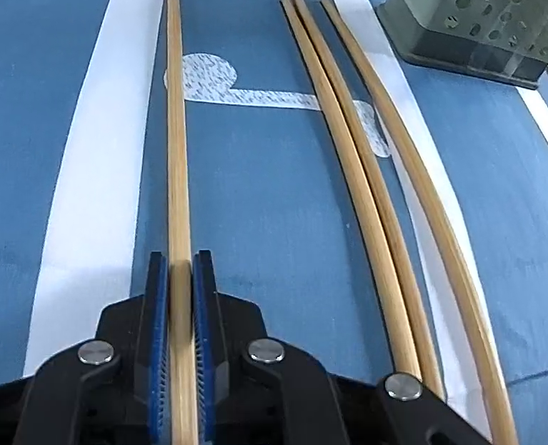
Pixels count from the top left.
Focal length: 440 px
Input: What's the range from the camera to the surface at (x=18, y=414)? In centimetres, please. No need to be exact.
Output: 6
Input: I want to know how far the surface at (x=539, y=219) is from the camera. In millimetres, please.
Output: 197
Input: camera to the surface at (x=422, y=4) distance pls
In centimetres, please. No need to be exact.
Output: 21
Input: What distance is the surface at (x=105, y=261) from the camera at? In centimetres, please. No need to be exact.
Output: 13
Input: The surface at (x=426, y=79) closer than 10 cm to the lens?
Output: No.
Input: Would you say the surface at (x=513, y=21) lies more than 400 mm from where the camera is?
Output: No.
